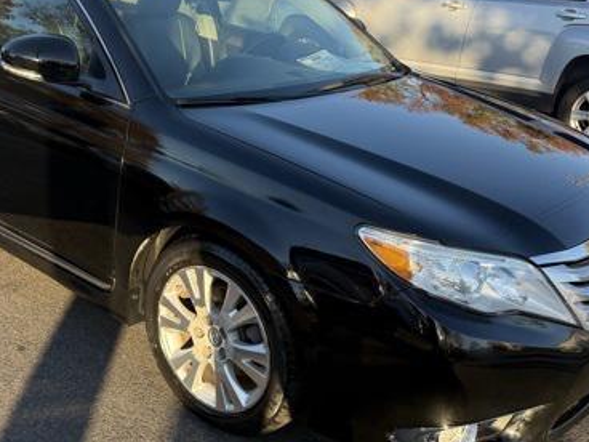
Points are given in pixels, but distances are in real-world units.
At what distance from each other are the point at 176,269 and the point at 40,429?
77cm

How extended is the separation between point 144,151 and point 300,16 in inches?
57.2

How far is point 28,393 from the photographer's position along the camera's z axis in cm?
306

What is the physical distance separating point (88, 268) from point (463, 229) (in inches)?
61.9

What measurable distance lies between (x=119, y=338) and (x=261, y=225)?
4.04 ft

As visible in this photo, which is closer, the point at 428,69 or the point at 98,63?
the point at 98,63

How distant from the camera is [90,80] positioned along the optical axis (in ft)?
10.1

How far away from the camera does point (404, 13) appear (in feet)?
26.7

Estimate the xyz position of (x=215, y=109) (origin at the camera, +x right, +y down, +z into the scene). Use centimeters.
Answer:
(-31, -43, 299)

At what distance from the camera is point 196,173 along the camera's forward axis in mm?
2761

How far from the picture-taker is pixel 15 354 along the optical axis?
10.8ft

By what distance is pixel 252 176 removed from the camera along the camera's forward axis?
265 centimetres

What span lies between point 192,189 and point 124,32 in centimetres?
81

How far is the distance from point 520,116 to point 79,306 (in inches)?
89.4

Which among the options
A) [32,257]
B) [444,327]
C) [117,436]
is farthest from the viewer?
[32,257]

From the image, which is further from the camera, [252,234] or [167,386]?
[167,386]

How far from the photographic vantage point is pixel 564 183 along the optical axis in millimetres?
2915

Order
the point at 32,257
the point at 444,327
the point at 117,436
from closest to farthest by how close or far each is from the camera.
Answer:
the point at 444,327, the point at 117,436, the point at 32,257

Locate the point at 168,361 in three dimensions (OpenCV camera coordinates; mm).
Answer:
(-490, 544, 3034)

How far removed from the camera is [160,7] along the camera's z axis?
3376 mm

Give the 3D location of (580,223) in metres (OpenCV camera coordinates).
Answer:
(0.96, 0.01, 2.70)

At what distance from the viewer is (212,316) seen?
2856mm
